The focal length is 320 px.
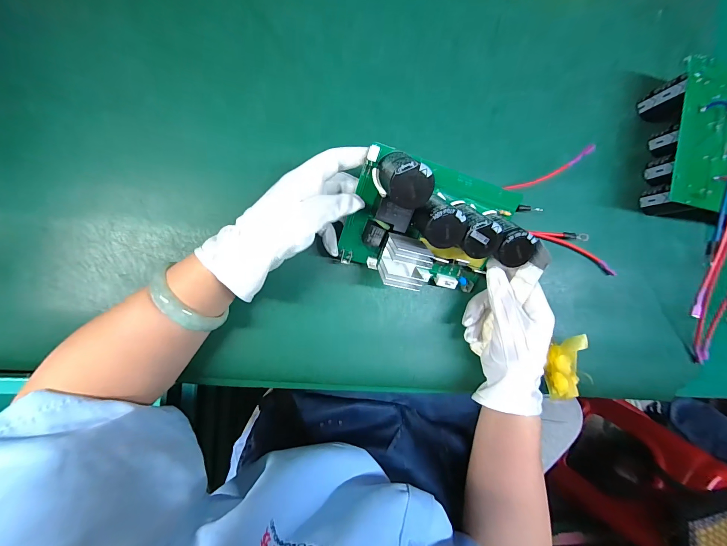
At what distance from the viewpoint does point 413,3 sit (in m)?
0.342

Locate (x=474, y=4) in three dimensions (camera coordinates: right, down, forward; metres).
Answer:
(0.123, -0.299, 0.352)

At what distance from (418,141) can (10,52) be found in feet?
1.281

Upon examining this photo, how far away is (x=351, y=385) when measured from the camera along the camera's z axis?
13.27 inches

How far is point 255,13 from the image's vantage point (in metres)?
0.321

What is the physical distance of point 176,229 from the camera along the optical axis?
1.012 feet

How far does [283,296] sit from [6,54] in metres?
0.330

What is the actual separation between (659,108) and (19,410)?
659 millimetres

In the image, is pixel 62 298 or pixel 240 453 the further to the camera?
pixel 240 453

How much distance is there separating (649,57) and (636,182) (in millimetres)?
147

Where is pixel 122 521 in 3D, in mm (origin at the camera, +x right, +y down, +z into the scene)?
(-130, 134, 170)

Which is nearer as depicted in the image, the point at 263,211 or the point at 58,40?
the point at 263,211

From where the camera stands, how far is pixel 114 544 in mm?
159

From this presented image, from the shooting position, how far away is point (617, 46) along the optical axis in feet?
1.232

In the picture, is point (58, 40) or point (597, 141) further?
point (597, 141)

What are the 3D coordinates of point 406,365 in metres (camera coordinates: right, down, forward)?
(0.046, 0.100, 0.341)

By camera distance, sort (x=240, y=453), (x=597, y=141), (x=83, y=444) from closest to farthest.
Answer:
(x=83, y=444) < (x=597, y=141) < (x=240, y=453)

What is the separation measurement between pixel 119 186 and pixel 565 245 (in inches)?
18.54

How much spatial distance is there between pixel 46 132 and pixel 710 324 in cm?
72.2

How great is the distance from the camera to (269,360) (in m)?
0.327

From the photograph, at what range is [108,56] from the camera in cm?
30.0

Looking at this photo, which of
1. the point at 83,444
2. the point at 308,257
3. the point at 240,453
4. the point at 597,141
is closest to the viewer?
the point at 83,444

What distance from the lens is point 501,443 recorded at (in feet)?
1.033
